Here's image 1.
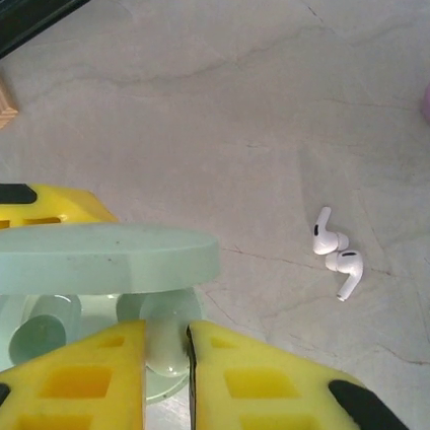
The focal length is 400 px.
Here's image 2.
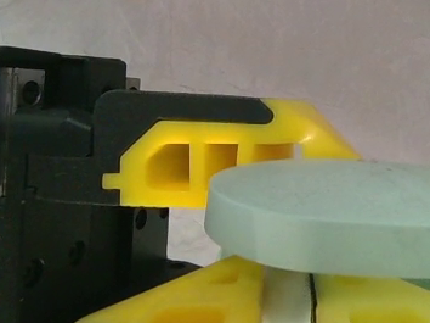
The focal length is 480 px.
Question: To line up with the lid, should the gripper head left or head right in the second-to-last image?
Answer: left

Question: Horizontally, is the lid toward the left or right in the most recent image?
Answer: right

